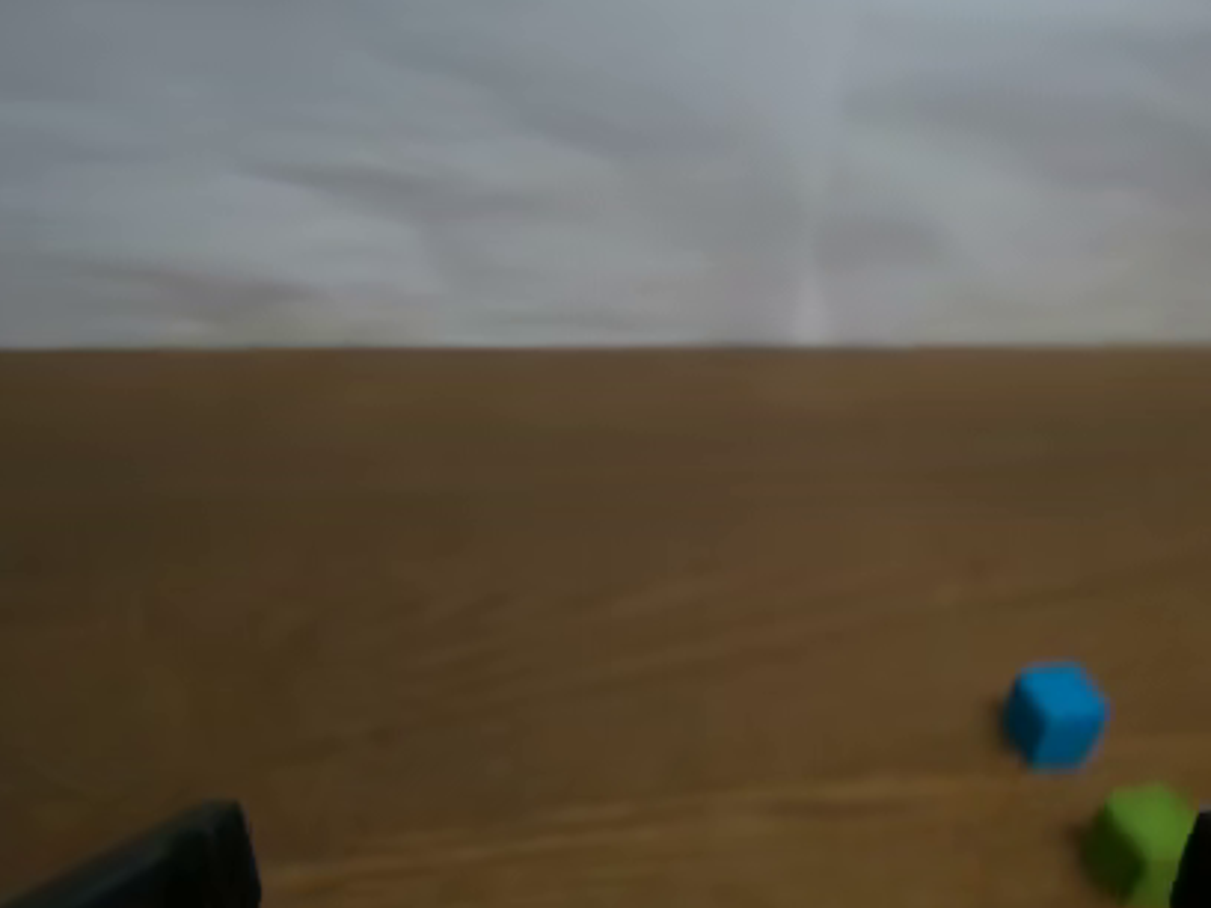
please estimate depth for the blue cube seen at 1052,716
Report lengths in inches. That's 14.0 inches.
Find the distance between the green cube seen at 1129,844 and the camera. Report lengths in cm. It's about 31.2 centimetres away.
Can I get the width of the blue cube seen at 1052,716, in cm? 3.6 centimetres, roughly.
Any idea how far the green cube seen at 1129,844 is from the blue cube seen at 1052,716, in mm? 55 millimetres
